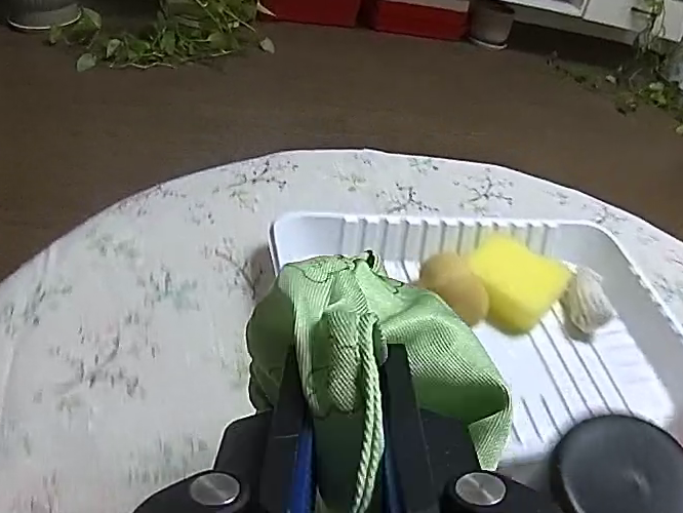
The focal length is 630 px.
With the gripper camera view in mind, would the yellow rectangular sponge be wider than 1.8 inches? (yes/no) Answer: Yes.
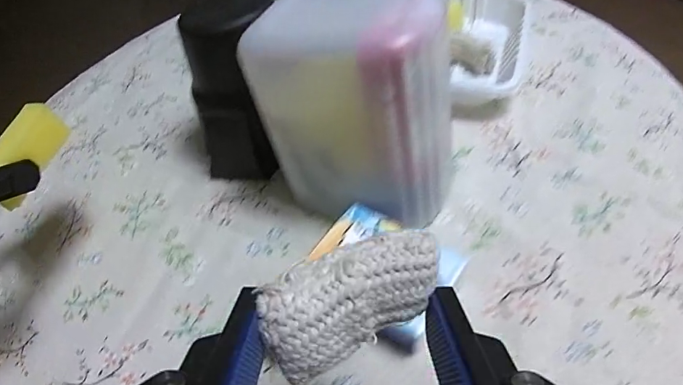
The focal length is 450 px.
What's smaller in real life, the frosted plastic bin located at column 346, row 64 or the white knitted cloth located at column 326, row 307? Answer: The white knitted cloth.
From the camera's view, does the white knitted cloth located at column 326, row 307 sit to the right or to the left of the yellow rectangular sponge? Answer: Right.
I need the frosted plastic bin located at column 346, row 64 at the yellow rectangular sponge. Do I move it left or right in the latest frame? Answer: Left.
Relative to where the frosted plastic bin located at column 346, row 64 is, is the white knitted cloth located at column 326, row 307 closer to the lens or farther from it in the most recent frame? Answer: Closer.
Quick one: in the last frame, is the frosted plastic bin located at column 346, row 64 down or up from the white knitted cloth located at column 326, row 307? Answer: Up.
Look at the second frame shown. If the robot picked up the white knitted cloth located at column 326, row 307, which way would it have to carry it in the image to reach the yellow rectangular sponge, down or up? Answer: Up.
